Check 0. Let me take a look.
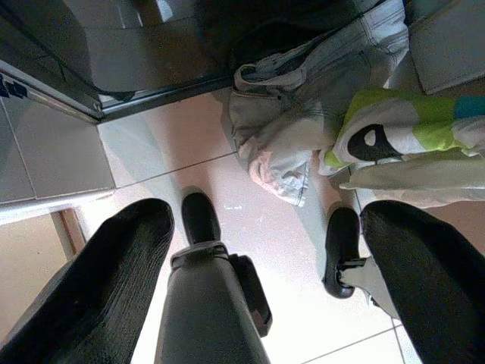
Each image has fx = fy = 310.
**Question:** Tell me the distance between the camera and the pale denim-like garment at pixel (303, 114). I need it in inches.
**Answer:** 20.4 inches

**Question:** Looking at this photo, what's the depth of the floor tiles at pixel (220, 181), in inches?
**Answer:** 24.7 inches

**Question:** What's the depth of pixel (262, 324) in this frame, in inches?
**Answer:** 11.1 inches

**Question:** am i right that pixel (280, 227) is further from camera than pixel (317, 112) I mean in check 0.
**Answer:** yes

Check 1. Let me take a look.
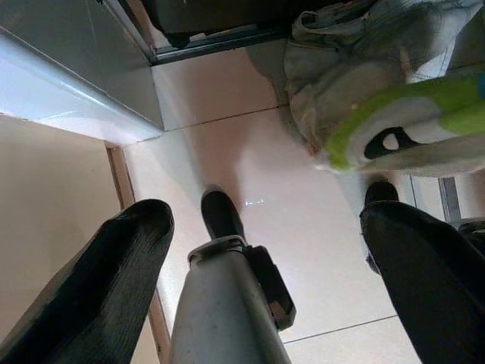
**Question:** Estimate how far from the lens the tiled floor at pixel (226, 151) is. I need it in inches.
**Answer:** 24.4 inches

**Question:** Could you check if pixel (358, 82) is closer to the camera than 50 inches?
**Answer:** yes

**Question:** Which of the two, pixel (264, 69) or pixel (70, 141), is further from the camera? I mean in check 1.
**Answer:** pixel (264, 69)

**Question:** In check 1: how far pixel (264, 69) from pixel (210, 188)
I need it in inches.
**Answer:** 10.2 inches

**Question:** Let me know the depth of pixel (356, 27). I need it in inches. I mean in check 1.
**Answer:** 21.9 inches

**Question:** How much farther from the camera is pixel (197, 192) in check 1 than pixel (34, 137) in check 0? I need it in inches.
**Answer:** 10.5 inches

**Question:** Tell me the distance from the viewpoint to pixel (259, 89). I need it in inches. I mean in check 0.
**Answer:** 23.3 inches

